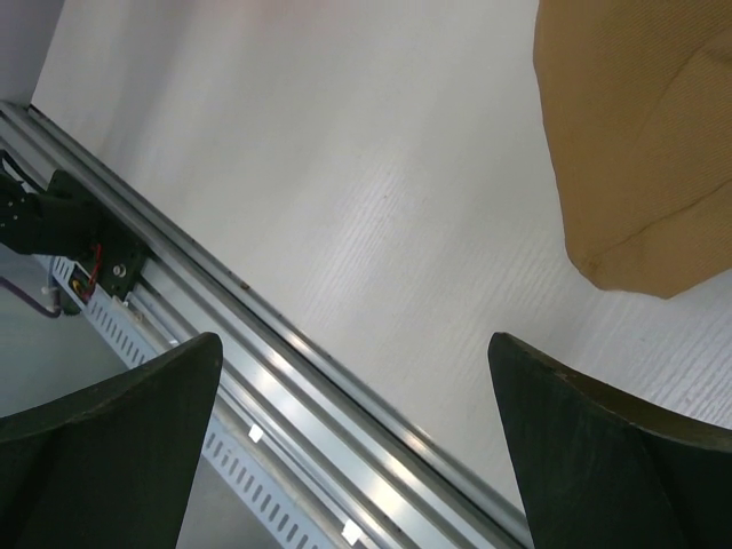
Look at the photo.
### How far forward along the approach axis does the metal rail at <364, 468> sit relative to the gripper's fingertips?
Estimated 2.5 cm.

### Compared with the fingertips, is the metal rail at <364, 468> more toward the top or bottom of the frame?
The metal rail at <364, 468> is nearer the bottom of the frame than the fingertips.

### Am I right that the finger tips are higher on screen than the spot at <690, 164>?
No.

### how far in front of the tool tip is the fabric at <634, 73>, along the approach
Approx. 14.5 cm.

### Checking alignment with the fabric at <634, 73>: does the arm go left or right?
Right!

